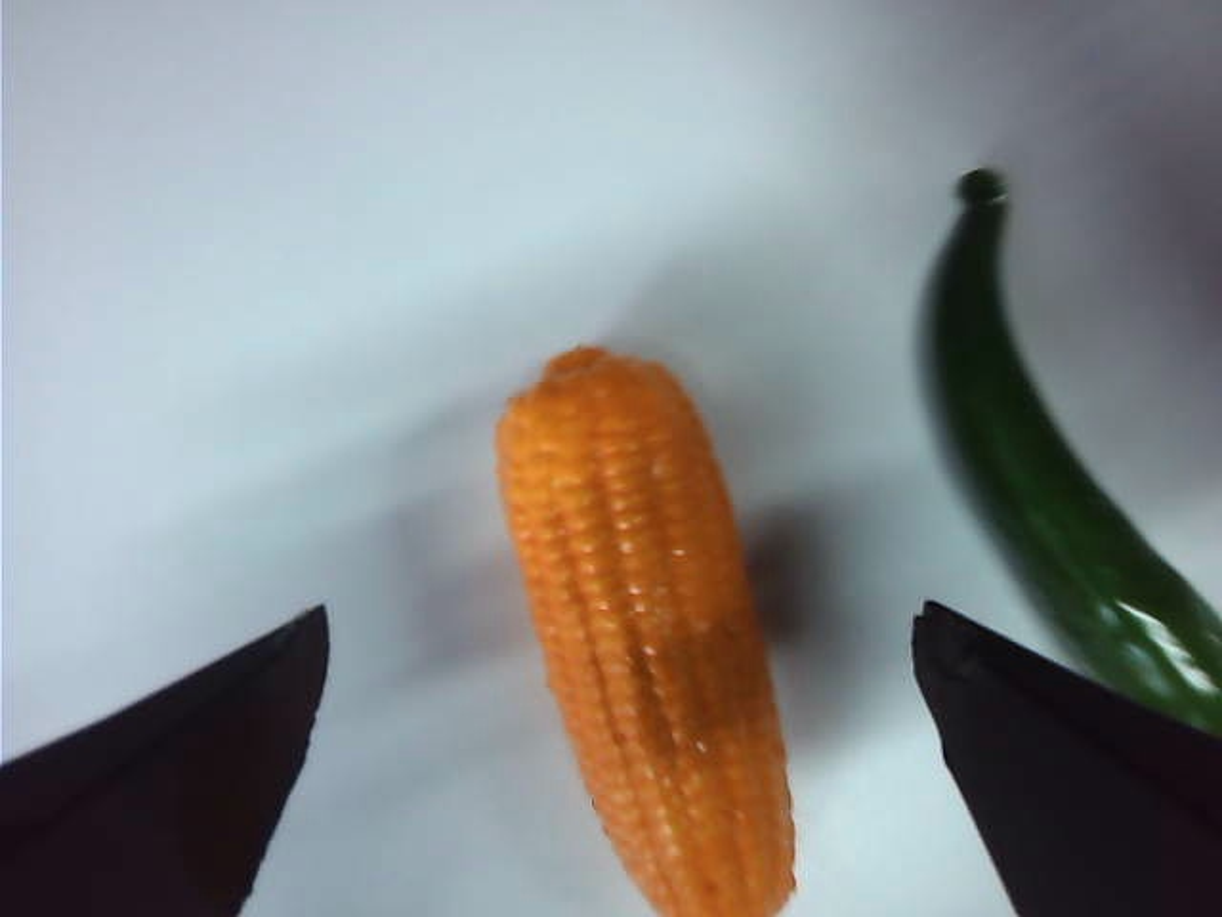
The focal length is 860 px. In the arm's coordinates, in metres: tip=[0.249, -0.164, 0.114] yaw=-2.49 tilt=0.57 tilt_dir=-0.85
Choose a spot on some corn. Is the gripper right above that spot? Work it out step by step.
Corn: pixel (617, 501)
Going straight down, the gripper lands at: (637, 638)
Offset right in the picture ≈ -0.004 m
Offset up in the picture ≈ 0.028 m
Picture right, in the arm's axes = (cos(yaw), sin(yaw)) = (cos(-2.49), sin(-2.49)) = (-0.795, -0.606)
Picture up, in the arm's axes = (-sin(yaw), cos(yaw)) = (0.606, -0.795)
Move = offset right × picture right + offset up × picture up = -0.004 × (-0.795, -0.606) + 0.028 × (0.606, -0.795) = (0.020, -0.020) m
Goal = tip + move = (0.249, -0.164) + (0.020, -0.020) = (0.269, -0.184) m
Distance to move = √(0.020² + (-0.020)²) = 0.028 m
Lined up (within 0.02 m)? 0.028 ≥ 0.02, so no
